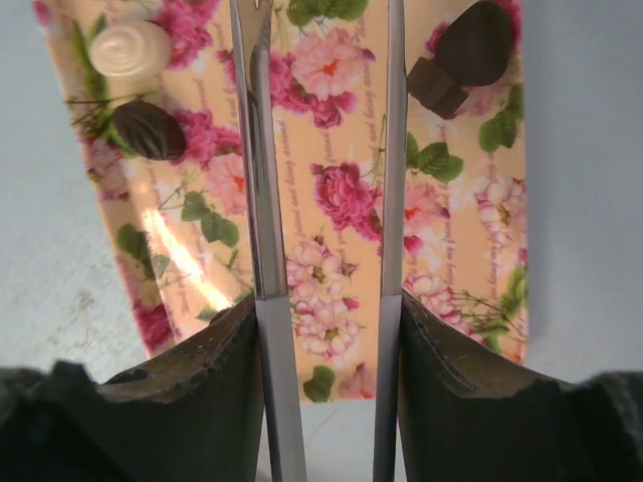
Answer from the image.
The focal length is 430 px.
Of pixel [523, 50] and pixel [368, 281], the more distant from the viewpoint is pixel [368, 281].
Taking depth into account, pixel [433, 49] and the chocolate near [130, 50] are 0.141 meters apart.
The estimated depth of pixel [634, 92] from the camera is 0.198 meters.
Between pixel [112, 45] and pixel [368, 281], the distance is 0.171 meters.
